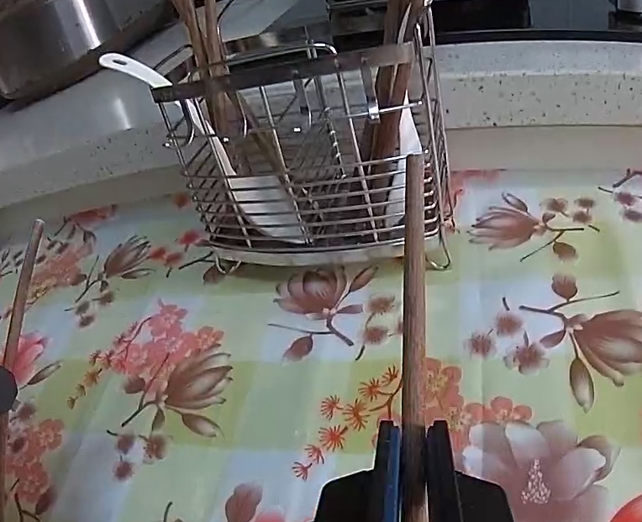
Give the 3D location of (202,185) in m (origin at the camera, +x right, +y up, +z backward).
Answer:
(-0.075, 0.048, -0.317)

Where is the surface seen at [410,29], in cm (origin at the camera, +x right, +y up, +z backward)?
(4.5, 12.8, -26.3)

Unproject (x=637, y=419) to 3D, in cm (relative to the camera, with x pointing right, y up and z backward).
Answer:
(14.8, -7.3, -20.3)

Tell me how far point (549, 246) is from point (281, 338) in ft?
0.589

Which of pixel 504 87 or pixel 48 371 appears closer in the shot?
pixel 504 87

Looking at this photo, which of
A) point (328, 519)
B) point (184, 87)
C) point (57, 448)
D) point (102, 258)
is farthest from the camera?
point (102, 258)

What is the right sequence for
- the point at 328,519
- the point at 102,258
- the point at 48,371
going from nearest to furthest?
the point at 328,519
the point at 48,371
the point at 102,258

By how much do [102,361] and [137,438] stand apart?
0.082 m

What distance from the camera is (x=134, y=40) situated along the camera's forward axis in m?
0.684

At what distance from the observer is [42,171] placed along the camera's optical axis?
43.0cm

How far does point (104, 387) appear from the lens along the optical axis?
314 mm

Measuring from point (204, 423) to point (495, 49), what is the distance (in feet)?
1.029

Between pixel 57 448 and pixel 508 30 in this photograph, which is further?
pixel 508 30

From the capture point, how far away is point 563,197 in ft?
1.134

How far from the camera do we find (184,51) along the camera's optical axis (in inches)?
12.33

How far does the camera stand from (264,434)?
0.840ft

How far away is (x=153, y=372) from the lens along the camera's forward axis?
1.025 feet

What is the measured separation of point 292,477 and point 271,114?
7.36 inches

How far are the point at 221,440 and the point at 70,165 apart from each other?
0.968 ft

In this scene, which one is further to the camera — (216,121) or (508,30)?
(508,30)

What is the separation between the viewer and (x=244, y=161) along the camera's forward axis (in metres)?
0.296

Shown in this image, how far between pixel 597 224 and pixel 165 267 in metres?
0.323

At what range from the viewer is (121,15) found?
63.1 cm
